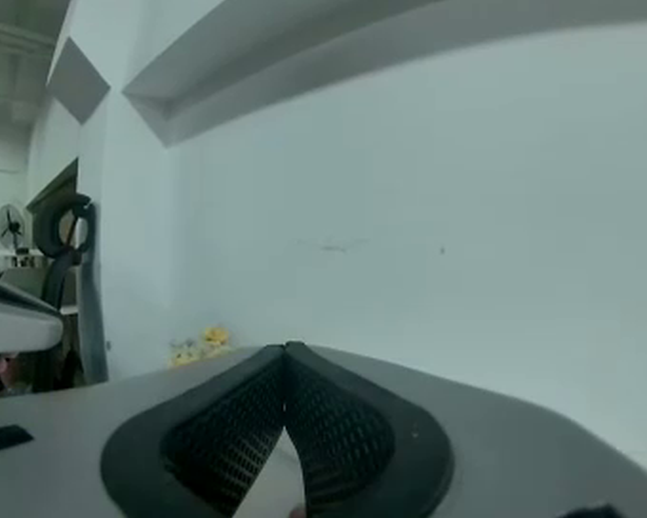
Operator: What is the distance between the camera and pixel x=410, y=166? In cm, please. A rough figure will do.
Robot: Estimated at 40 cm.
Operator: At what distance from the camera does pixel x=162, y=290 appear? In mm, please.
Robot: I'd say 786 mm.
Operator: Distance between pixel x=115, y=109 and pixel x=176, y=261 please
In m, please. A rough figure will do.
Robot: Close to 0.47 m.
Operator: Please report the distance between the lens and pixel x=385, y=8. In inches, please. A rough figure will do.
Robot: Maybe 14 in.
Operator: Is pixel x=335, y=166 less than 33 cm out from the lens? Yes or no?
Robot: No
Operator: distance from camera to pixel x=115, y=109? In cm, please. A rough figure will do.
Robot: Roughly 60 cm.
